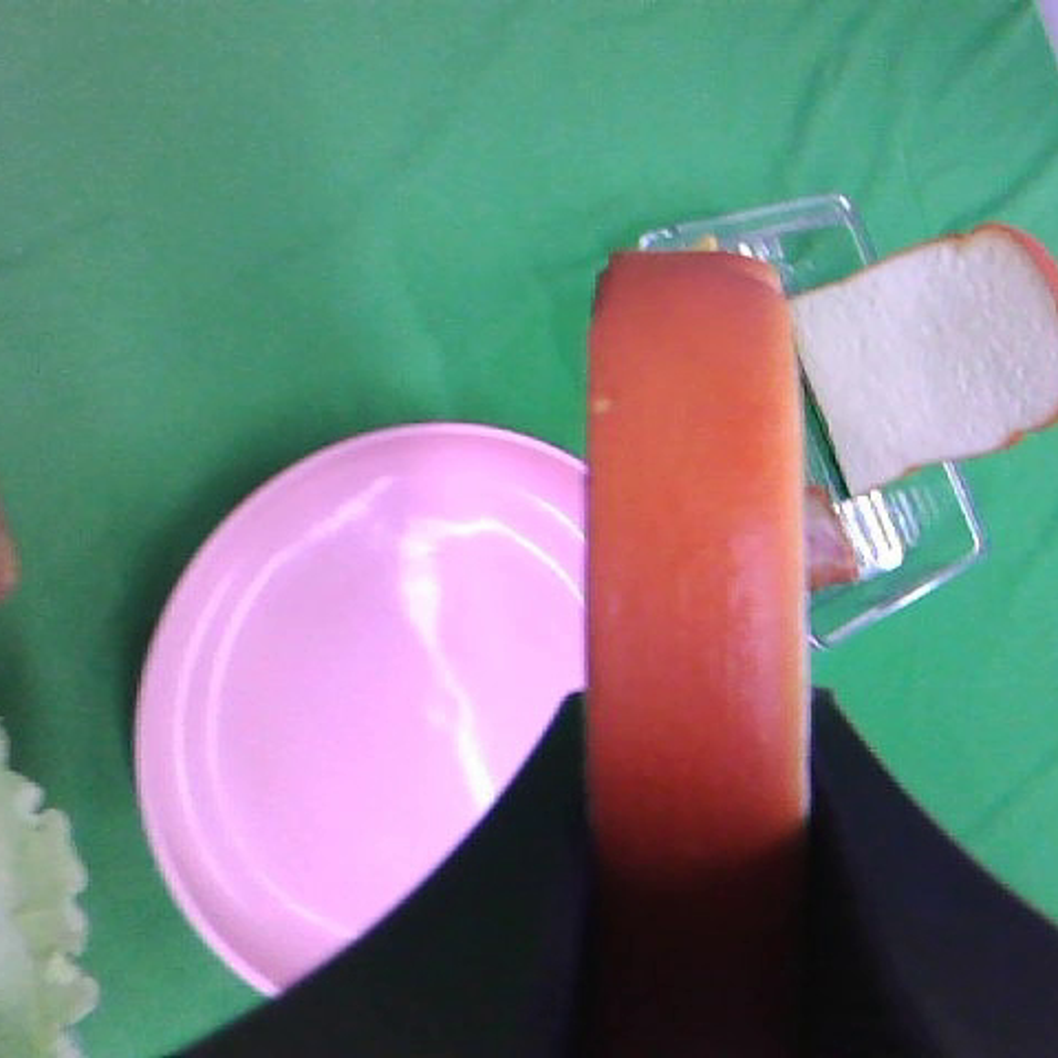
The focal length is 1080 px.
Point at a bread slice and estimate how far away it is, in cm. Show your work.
Pixel: (940, 353)
Opposite edges: (906, 251), (982, 454)
Span in pixels = √((982 - 906)² + (454 - 251)²) = 217 px
Actual span ≈ 9.9 cm
Depth = focal length × actual span / span in pixels = 1080 × 9.9 / 217 = 49.3 cm
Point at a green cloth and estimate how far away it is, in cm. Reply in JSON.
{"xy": [287, 230], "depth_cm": 41.7}
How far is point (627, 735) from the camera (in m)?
0.09
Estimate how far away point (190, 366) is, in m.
0.38
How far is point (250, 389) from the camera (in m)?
0.39
